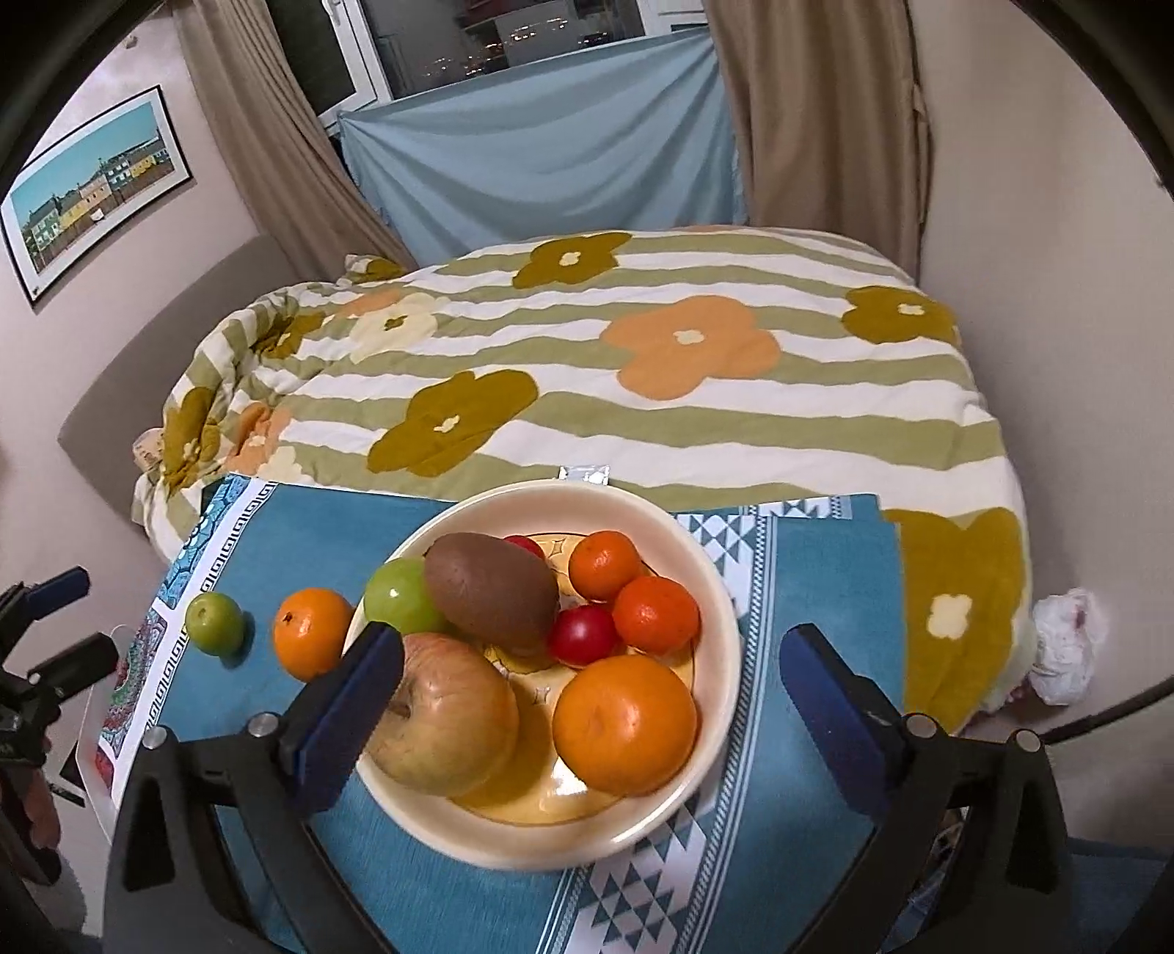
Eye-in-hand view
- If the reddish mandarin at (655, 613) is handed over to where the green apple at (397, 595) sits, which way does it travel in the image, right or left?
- Left.
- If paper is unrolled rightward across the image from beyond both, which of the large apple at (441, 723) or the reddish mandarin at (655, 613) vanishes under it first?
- The large apple.
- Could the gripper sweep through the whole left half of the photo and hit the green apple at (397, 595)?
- Yes.
